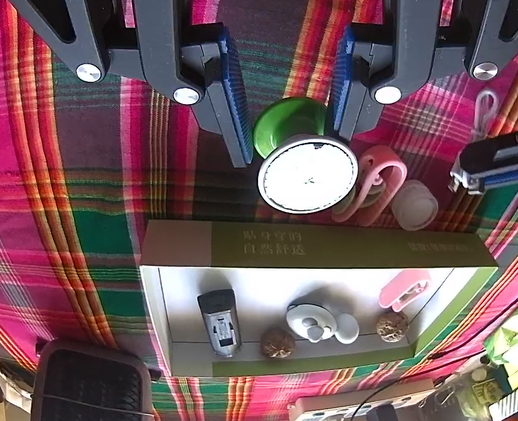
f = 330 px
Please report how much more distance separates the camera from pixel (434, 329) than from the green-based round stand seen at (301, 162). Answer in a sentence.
The front-to-back separation from the green-based round stand seen at (301, 162) back to pixel (434, 329) is 15.4 centimetres.
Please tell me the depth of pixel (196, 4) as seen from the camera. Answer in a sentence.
Relative to the camera, pixel (196, 4) sits at a depth of 11.6 centimetres.
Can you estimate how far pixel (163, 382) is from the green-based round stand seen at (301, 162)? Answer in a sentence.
As the crow flies, the green-based round stand seen at (301, 162) to pixel (163, 382) is 35.0 centimetres.
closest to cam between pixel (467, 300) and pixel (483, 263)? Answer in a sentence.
Of pixel (467, 300) and pixel (483, 263), the shallower in depth is pixel (483, 263).
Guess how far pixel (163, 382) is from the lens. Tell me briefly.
The photo places pixel (163, 382) at a depth of 34.3 centimetres.
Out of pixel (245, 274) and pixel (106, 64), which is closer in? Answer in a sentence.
Looking at pixel (245, 274) and pixel (106, 64), the camera sits closer to pixel (106, 64).
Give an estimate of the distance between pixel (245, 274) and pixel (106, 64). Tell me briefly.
The distance from pixel (245, 274) to pixel (106, 64) is 17.4 centimetres.
